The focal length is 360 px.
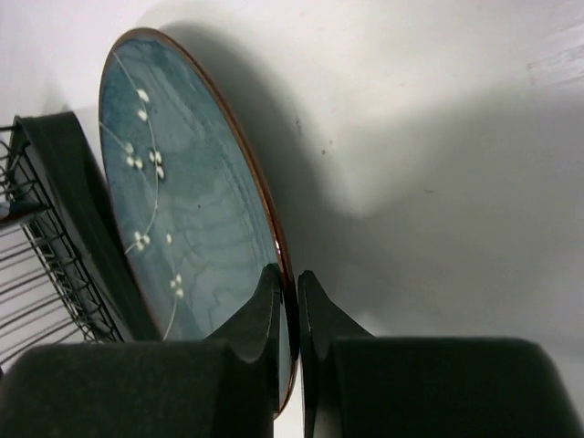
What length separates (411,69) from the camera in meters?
0.10

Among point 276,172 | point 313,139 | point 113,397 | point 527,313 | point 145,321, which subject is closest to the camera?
point 113,397

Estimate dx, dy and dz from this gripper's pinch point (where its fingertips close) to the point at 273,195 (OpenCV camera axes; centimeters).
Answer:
(-0.9, -3.4, 1.4)

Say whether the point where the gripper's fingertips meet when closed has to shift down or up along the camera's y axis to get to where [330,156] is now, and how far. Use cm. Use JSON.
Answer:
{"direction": "up", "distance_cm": 4.6}

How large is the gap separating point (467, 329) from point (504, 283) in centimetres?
2.4

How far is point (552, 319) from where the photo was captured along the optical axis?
0.323 ft

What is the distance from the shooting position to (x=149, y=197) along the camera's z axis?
0.23 m

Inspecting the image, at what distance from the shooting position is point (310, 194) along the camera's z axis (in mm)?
146

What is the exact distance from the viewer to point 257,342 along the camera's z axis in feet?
0.25

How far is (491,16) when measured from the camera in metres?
0.08

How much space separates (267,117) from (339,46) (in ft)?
0.15

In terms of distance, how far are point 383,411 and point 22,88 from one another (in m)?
0.53

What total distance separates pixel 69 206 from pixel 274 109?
27.3 centimetres

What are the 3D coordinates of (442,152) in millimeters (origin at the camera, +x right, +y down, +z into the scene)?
(41, -20, 101)

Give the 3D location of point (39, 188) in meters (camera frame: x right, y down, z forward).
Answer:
(-0.256, -0.035, 0.351)

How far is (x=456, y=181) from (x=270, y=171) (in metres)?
0.08

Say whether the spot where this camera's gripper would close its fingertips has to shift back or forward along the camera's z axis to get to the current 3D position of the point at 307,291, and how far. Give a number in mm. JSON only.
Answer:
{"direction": "back", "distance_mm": 36}

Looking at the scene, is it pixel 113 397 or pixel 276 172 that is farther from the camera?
pixel 276 172

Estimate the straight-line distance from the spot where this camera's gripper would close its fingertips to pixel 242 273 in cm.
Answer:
4.7

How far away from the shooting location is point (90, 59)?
0.814 ft

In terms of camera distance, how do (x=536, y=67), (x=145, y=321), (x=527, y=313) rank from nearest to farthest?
(x=536, y=67), (x=527, y=313), (x=145, y=321)

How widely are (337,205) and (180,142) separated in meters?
0.09

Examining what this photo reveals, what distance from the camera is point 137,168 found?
224mm

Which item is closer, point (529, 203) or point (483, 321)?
point (529, 203)

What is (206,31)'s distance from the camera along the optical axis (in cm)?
15.1

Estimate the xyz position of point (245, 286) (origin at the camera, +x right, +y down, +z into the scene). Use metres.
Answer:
(-0.028, 0.033, 0.188)

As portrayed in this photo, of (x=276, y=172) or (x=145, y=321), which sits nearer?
(x=276, y=172)
